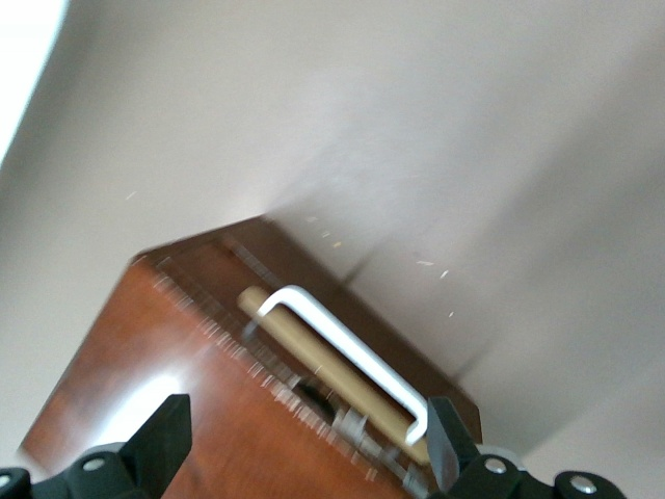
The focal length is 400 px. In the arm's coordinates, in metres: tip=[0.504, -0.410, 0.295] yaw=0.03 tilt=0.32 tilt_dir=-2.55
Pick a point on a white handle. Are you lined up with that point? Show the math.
White handle: at (294, 296)
Where the gripper would land: (401, 240)
Offset right in the image: about -0.066 m
Offset up in the image: about -0.013 m
Image right, in the arm's axes = (cos(yaw), sin(yaw)) = (cos(0.03), sin(0.03)) = (1.000, 0.030)
Image up, in the arm's axes = (-sin(yaw), cos(yaw)) = (-0.030, 1.000)
Move = offset right * image right + offset up * image up = -0.066 * (1.000, 0.030) + (-0.013) * (-0.030, 1.000) = (-0.066, -0.015) m
Goal = tip + move = (0.504, -0.410) + (-0.066, -0.015) = (0.438, -0.425) m
Length of the move = sqrt((-0.066)^2 + (-0.015)^2) = 0.068 m
Lined up (within 0.02 m)? 0.068 >= 0.02, so no
